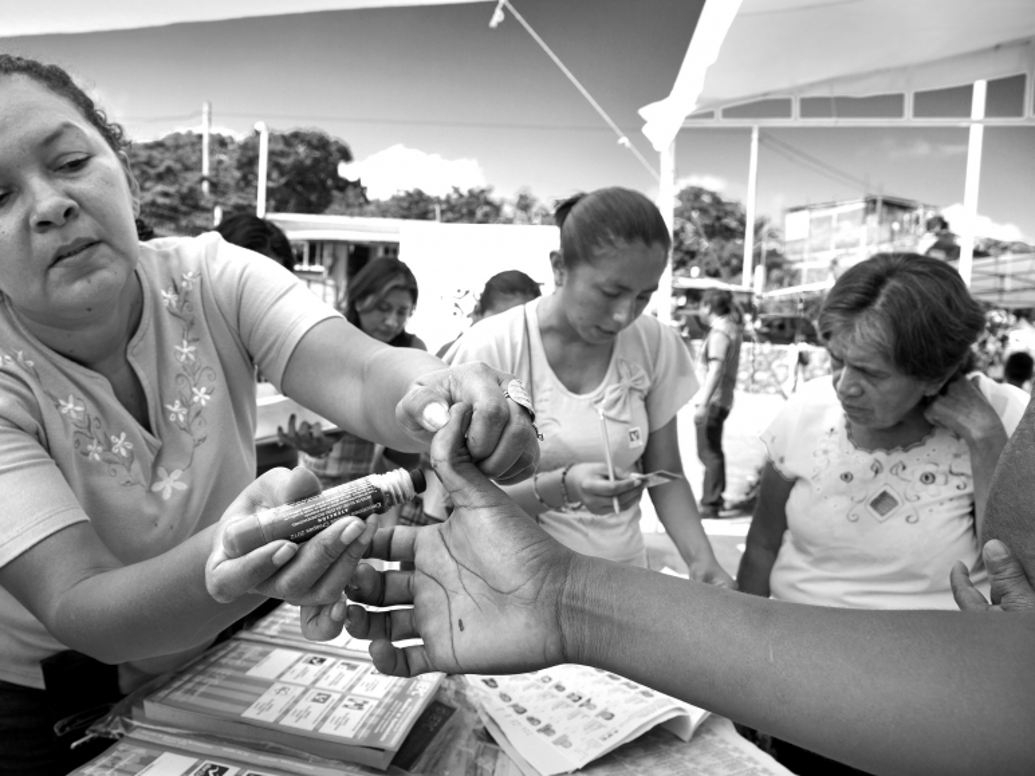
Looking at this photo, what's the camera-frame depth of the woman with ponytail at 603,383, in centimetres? 148
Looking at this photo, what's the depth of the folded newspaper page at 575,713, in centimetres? 94
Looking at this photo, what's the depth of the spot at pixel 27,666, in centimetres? 96
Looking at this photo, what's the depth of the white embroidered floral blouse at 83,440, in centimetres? 92
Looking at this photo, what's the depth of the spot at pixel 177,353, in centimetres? 102
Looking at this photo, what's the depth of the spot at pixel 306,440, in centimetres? 180
